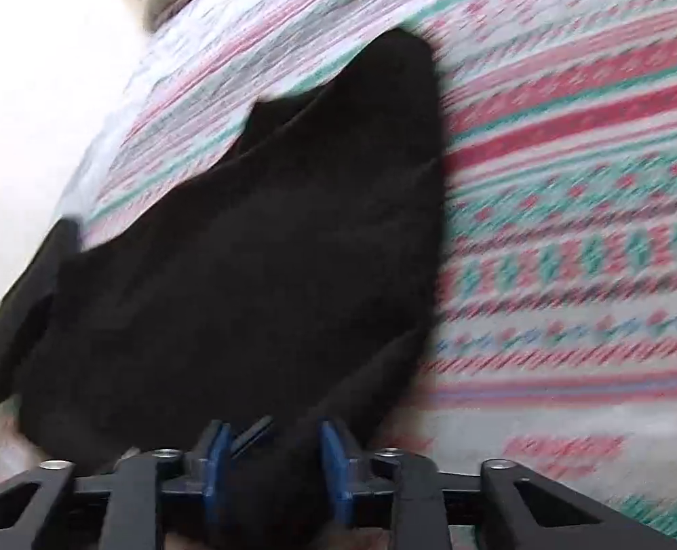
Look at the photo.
Q1. Range to point (412, 498)?
1) 8 cm
2) 17 cm
3) 2 cm
4) 4 cm
A1. 1

Q2. Between point (590, 369) and point (351, 325), which is further from where the shot was taken?
1) point (590, 369)
2) point (351, 325)
A2. 2

Q3. How far back from the lens is point (471, 350)?
1) 8 cm
2) 18 cm
3) 12 cm
A3. 2

